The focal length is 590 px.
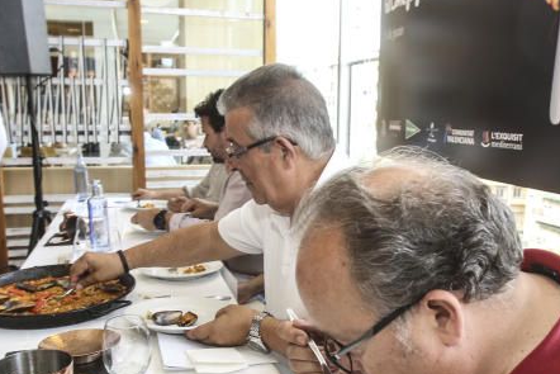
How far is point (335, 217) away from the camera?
2.57ft

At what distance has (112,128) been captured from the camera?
479cm

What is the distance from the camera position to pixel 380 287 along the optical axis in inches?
29.1

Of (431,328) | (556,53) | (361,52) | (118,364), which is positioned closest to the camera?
(431,328)

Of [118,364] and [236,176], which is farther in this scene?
[236,176]

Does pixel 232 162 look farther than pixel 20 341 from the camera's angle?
Yes

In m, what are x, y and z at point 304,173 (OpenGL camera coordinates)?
(0.08, 0.04, -1.71)

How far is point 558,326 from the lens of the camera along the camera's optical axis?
2.45ft

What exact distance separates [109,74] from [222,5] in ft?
3.49

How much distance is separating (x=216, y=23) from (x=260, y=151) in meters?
3.54

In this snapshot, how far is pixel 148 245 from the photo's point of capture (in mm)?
2039

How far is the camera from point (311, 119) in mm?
1693

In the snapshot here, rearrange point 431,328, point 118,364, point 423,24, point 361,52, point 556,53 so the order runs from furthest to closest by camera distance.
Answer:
1. point 361,52
2. point 423,24
3. point 556,53
4. point 118,364
5. point 431,328

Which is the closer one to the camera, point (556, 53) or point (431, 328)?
point (431, 328)

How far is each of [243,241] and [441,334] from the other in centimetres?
135

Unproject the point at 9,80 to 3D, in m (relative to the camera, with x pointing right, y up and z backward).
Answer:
(-1.98, 0.76, -4.65)

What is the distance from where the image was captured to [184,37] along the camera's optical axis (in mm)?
4907

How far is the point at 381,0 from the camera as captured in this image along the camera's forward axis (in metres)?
3.21

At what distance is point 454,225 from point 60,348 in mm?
1032

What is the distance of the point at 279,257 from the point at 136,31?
11.0 ft

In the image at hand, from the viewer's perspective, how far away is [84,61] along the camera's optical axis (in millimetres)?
4703

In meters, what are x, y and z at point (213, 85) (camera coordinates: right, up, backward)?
(-0.53, 0.81, -5.03)

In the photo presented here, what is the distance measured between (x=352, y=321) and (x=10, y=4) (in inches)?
161
